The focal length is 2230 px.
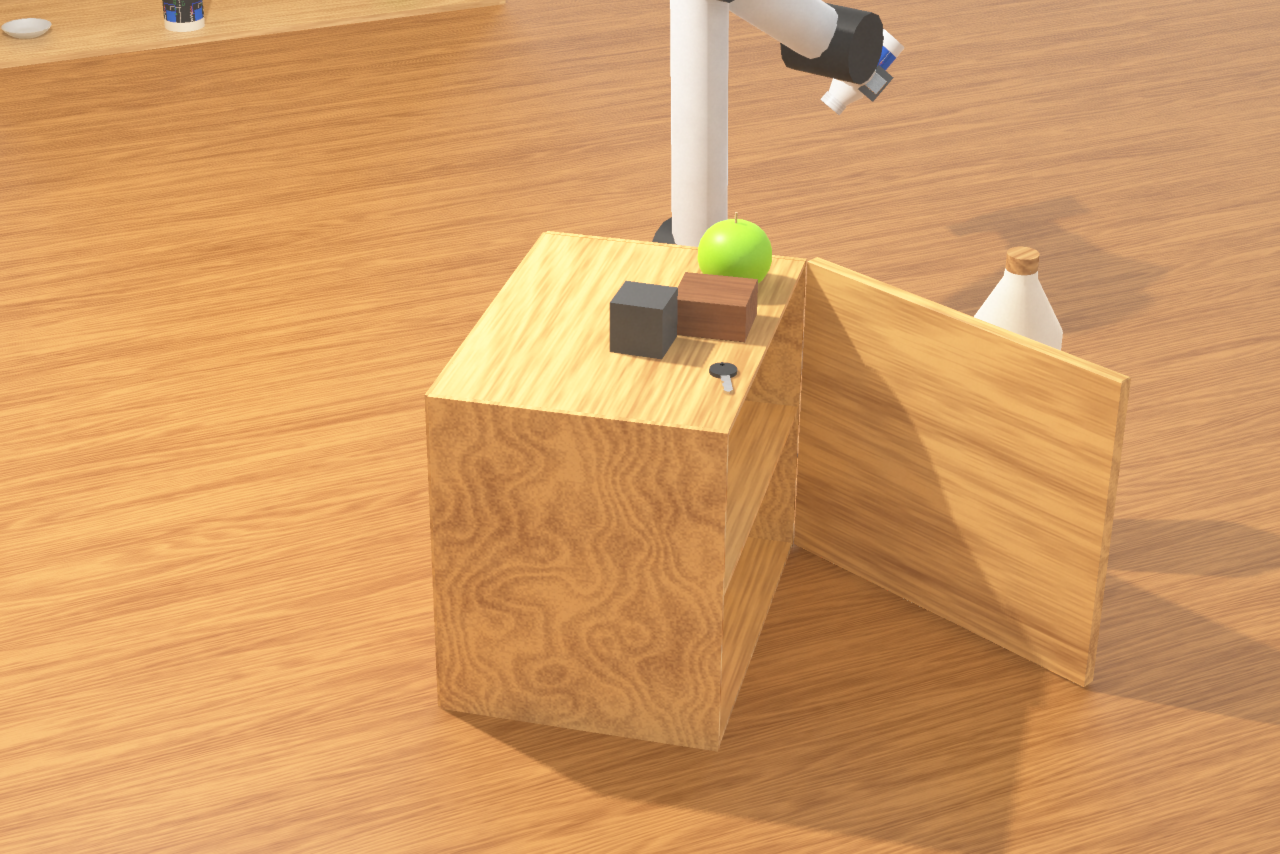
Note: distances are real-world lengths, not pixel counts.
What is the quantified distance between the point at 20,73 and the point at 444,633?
6.015 ft

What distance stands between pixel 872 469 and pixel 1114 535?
0.300 meters

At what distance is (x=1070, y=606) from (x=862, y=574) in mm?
244

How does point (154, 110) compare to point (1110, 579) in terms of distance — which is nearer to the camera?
point (1110, 579)

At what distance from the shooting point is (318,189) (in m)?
3.012

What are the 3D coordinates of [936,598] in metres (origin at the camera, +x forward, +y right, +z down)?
(2.086, 0.277, 0.160)

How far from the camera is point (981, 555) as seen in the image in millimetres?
2026

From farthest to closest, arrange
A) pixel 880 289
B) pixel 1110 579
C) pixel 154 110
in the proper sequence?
pixel 154 110, pixel 1110 579, pixel 880 289

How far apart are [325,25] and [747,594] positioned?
1818 millimetres

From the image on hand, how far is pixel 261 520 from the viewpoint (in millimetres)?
2241

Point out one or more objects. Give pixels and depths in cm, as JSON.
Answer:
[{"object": "key", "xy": [724, 374], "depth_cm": 184.4}, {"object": "block", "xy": [716, 306], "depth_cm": 189.6}]

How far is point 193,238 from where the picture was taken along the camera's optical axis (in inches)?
112.73

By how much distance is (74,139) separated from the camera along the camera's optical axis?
3170 millimetres

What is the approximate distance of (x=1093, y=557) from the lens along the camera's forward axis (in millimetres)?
1931

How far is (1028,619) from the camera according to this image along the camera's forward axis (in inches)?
79.17

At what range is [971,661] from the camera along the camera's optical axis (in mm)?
2030

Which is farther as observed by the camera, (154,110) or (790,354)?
(154,110)

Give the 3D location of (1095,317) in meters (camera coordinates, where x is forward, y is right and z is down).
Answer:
(2.676, 0.547, -0.131)
